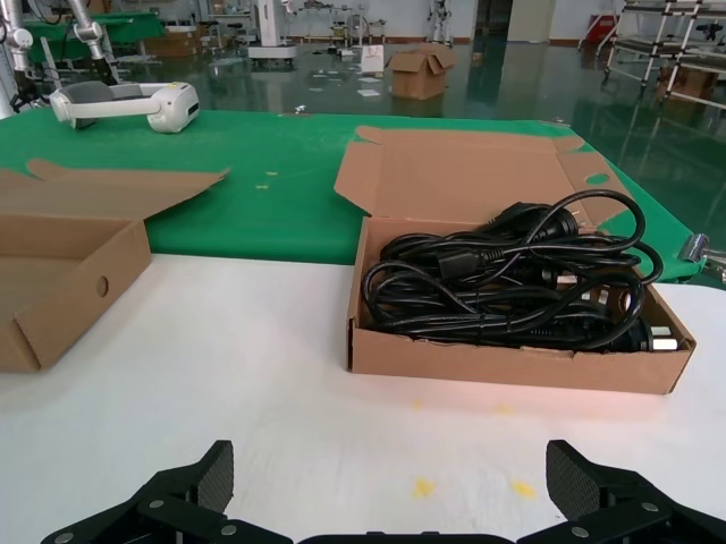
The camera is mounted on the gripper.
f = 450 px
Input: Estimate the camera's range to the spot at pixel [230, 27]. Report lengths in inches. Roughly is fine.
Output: about 253 in
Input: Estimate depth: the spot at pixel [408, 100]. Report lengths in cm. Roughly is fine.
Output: about 411 cm
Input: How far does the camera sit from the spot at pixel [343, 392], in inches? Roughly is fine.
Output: about 13 in
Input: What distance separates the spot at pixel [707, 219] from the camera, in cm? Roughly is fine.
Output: about 234 cm
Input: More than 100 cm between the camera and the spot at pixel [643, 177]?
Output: yes
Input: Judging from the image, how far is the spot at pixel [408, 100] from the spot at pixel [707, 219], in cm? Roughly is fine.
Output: about 262 cm
